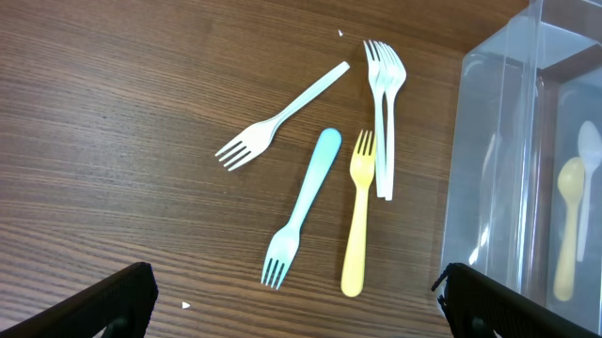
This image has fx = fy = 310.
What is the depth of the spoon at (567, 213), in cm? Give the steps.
Actual size ≈ 16.4 cm
Opposite edges: (559, 299), (573, 158)
Size in the image = √((573 - 559)² + (299 - 158)²) = 142 px
Distance = focal length · actual size / size in the image = 310 · 16.4 / 142 = 35.8 cm
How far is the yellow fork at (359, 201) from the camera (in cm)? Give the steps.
Actual size ≈ 16.1 cm
Opposite edges: (352, 296), (365, 131)
Size in the image = √((365 - 352)² + (296 - 131)²) = 166 px
Distance = focal length · actual size / size in the image = 310 · 16.1 / 166 = 30.1 cm
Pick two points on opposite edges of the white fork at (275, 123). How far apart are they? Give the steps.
Actual size ≈ 16.2 cm
Opposite edges: (225, 163), (349, 65)
Size in the image = √((349 - 225)² + (163 - 65)²) = 158 px
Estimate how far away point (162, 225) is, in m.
0.27
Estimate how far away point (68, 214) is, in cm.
25.1
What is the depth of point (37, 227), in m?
0.24
